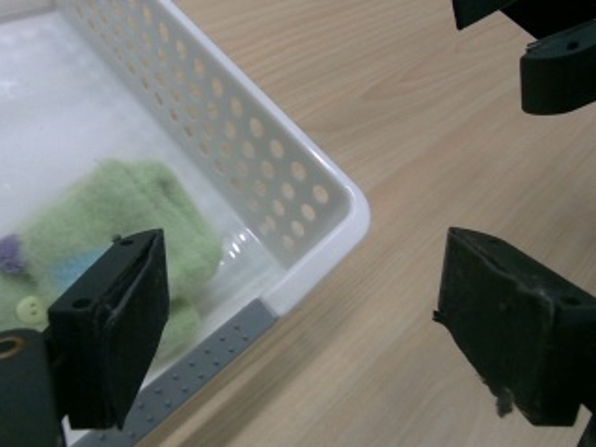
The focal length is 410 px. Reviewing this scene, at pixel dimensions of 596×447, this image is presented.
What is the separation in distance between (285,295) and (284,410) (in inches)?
3.55

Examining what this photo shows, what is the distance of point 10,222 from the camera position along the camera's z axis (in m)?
0.202

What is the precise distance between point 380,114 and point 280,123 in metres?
0.173

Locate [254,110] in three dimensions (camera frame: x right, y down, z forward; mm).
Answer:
(-20, -52, 186)

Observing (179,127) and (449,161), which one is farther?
(449,161)

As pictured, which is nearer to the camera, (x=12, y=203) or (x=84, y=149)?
(x=12, y=203)

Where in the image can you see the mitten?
(103, 243)

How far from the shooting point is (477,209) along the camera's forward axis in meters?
0.308

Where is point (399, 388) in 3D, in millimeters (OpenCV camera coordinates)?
(55, 90, 223)

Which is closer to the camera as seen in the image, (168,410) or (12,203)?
(168,410)

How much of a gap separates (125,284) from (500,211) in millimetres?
303

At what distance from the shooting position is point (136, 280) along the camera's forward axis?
0.077 metres

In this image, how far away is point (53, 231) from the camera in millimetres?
155

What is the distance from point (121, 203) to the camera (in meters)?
0.169

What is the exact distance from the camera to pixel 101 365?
0.209 ft

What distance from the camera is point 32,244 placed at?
152 millimetres

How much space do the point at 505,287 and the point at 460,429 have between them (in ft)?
0.604

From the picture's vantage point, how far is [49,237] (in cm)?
15.4
